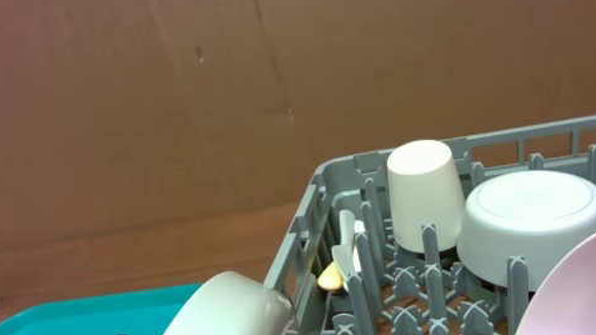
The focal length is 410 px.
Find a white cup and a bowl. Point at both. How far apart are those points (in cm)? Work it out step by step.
White cup: at (426, 193), depth ≈ 33.9 cm
Bowl: at (535, 210), depth ≈ 28.7 cm
Gap across the image ≈ 6.7 cm
Depth gap = 33.9 − 28.7 = 5.2 cm
Total distance = √(gap across the image² + depth gap²) = √(6.7² + 5.2²) = 8.5 cm
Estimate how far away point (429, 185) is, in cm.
33.6
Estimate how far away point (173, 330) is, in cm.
9.5
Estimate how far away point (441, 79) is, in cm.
55.3
